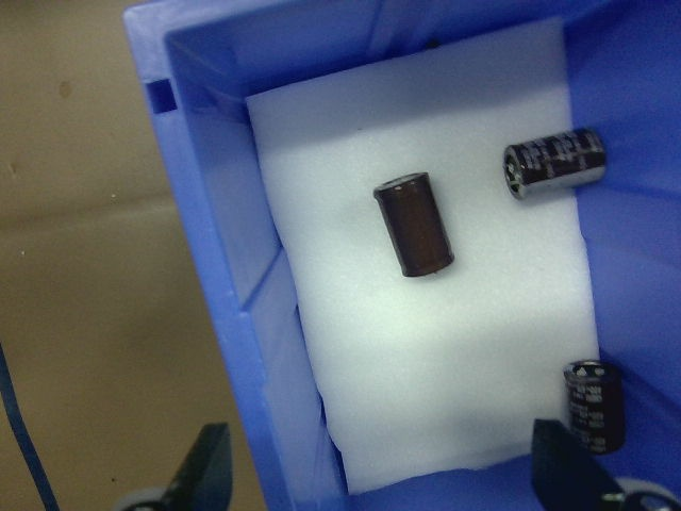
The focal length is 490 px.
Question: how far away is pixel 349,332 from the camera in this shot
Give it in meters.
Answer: It's about 0.248 m away.

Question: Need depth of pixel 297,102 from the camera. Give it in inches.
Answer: Approximately 8.8 in.

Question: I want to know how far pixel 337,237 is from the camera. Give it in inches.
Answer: Somewhere near 9.4 in.

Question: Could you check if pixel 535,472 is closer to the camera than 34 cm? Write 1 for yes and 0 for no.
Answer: 1

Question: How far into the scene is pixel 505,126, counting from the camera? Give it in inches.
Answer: Close to 9.0 in.

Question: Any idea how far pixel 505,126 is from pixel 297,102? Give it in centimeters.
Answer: Roughly 9.7 cm.

